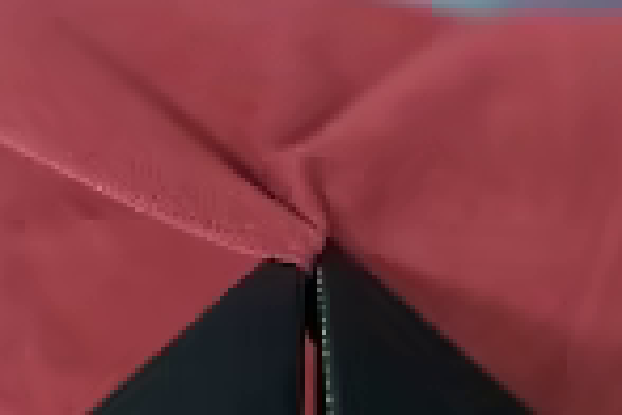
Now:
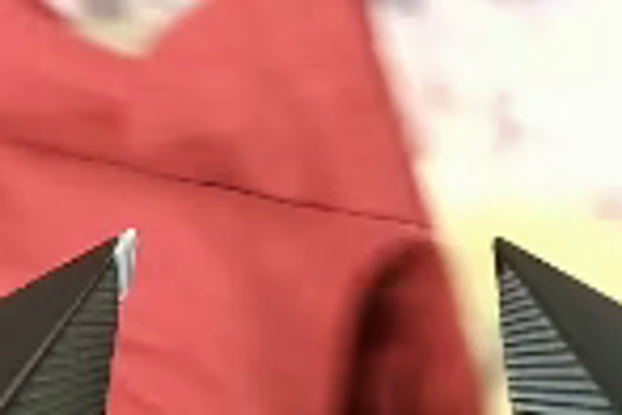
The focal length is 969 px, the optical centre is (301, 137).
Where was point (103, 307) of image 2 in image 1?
on the gripper
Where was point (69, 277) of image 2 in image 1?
on the gripper
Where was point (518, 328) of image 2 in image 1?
on the gripper
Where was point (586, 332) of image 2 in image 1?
on the gripper
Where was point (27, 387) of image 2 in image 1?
on the gripper
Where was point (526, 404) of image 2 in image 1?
on the gripper
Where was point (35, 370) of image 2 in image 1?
on the gripper
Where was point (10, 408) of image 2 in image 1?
on the gripper
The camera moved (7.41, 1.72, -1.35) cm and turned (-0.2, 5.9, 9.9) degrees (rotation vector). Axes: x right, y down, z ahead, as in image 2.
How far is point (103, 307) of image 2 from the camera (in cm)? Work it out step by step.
Match in image 1: it moves with the camera, so can't triangulate
Depth ≈ 15.3 cm
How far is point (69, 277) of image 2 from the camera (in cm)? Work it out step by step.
Match in image 1: it moves with the camera, so can't triangulate
Depth ≈ 14.9 cm
